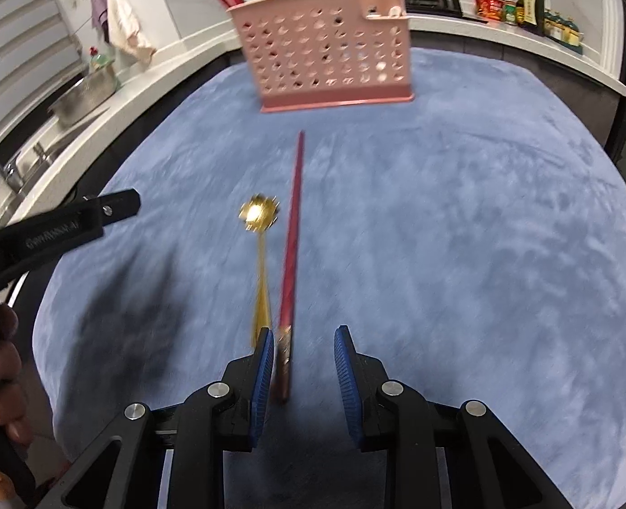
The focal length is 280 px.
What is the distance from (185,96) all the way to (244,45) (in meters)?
0.404

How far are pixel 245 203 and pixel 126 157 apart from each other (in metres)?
0.395

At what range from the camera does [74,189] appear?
1.034 ft

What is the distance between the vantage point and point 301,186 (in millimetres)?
217

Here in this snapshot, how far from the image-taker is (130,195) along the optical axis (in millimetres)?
147

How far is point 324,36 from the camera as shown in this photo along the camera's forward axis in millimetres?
224

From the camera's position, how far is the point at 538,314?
12.2 centimetres

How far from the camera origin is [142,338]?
0.166 metres

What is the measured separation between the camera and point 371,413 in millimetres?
70

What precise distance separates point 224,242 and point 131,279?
0.301ft

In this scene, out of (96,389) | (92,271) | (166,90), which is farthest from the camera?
(166,90)

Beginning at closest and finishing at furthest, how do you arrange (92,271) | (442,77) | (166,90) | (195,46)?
(92,271)
(442,77)
(166,90)
(195,46)

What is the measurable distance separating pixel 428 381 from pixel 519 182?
7.08 inches

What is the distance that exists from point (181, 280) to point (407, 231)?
0.527 feet

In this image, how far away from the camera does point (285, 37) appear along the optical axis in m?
0.226

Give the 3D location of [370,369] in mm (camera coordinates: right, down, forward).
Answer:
(20, 39, 89)

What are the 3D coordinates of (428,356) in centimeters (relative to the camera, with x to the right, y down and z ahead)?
(6.0, 5.2, 12.8)

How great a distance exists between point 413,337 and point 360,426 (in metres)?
0.080

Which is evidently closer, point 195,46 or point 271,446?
point 271,446

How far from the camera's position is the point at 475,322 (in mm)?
131

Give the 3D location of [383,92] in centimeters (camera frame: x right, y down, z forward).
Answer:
(8.1, -18.5, 27.3)

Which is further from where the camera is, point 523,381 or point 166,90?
point 166,90

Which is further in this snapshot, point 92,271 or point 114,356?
point 92,271
